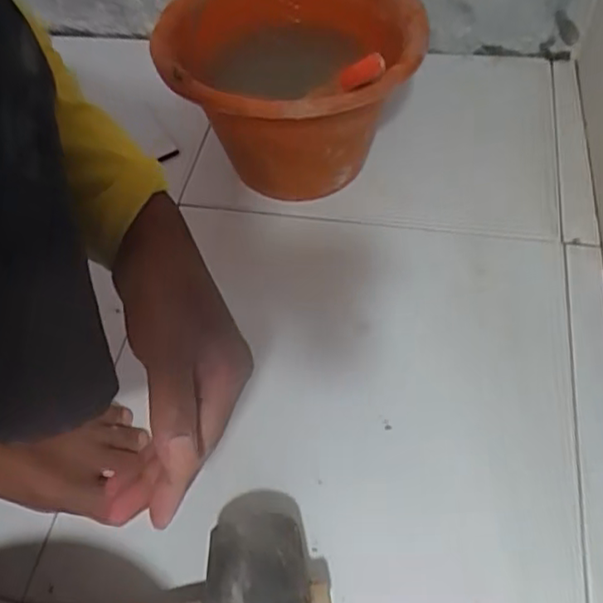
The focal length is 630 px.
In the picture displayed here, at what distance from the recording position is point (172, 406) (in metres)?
0.319

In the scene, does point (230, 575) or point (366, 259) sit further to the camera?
point (366, 259)

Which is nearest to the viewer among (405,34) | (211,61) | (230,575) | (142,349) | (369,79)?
(142,349)

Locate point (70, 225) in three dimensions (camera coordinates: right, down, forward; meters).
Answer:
(-0.118, -0.039, 0.320)

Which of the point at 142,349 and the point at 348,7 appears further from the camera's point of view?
the point at 348,7

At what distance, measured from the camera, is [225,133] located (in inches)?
23.37

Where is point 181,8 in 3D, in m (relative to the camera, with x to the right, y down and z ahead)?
(-0.129, -0.314, 0.665)

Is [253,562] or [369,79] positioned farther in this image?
[369,79]

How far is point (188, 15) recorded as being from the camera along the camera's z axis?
0.669 m

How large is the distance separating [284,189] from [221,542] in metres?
0.375

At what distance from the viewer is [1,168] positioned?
0.969ft

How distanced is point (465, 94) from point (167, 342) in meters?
0.637

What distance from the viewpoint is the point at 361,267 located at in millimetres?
631

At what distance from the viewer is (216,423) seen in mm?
343

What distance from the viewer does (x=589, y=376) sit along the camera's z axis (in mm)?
636

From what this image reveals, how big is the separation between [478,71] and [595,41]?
0.136 m

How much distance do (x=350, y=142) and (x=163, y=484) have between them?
382 mm

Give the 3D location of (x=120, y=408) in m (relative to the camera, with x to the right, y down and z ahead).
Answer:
(-0.159, 0.094, 0.556)

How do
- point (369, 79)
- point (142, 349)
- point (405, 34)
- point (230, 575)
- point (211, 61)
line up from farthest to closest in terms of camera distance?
point (211, 61)
point (405, 34)
point (369, 79)
point (230, 575)
point (142, 349)

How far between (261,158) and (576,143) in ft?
1.445

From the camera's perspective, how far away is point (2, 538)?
499mm

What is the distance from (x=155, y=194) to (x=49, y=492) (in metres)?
0.274

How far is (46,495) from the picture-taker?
1.614 feet
